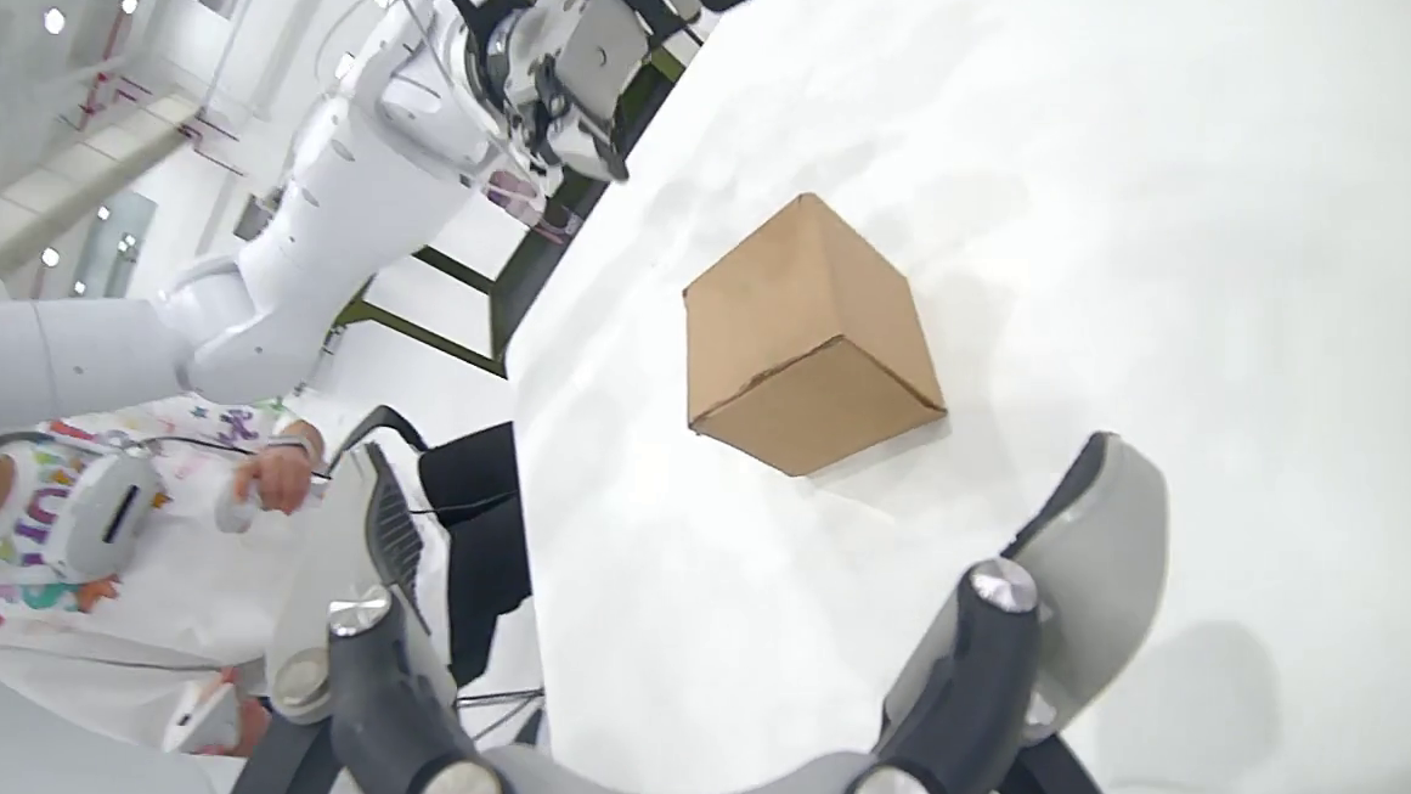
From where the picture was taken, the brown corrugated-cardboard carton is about 218 mm away.
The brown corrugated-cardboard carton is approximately 114 mm in width.
